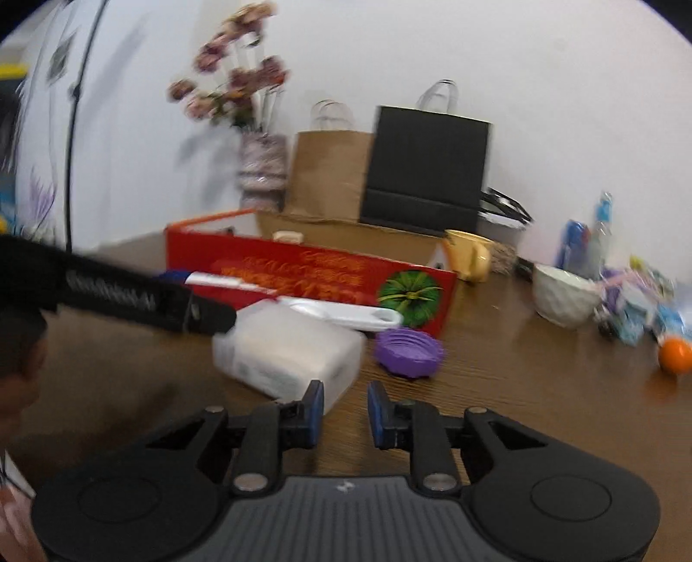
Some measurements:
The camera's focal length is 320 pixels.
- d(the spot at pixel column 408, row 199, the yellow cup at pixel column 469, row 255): 20.7 centimetres
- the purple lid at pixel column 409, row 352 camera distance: 24.0 centimetres
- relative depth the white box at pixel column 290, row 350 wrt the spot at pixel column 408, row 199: -46.4 centimetres
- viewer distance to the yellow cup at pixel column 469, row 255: 52.7 centimetres
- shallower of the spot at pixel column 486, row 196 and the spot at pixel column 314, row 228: the spot at pixel column 314, row 228
